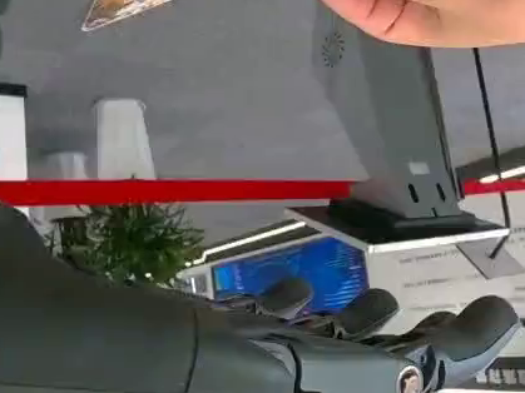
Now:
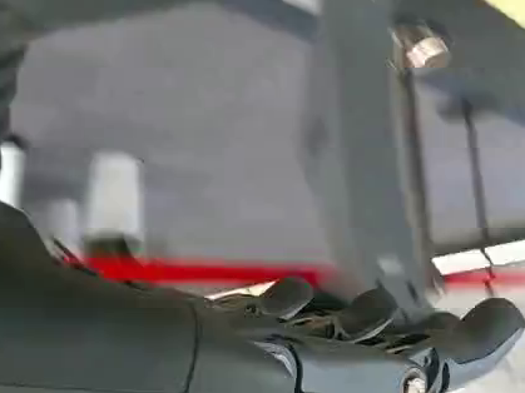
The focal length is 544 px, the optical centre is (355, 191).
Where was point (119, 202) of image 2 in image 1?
[128, 149]
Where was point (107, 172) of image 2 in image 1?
[112, 118]
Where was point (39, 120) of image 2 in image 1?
[35, 68]
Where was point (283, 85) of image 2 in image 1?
[285, 11]
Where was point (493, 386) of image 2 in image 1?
hidden
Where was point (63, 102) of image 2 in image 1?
[64, 46]
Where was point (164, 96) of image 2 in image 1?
[166, 33]
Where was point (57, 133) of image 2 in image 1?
[59, 81]
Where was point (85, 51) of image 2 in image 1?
out of view
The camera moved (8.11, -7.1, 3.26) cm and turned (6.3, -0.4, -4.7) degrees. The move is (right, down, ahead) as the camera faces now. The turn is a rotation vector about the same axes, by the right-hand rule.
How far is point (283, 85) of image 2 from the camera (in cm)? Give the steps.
In image 1: (285, 11)
Lens distortion: small
With the camera's turn undone = (285, 11) rotated by (-6.3, 0.4, 4.7) degrees = (303, 71)
Shift in x = 303 - 283 = 20 px
Pixels from centre = 303 - 355 = -52 px
Depth = (focal length × move right - pixels from centre × move ahead) / shift = (544 × 8.11 - (-52) × 3.26) / 20 = (4411.84 - (-169.52)) / 20 = 4581.36 / 20 = 229.1 cm
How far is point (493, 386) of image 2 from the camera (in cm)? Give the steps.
In image 1: hidden, so can't triangulate
Estimated depth ≈ 583.7 cm
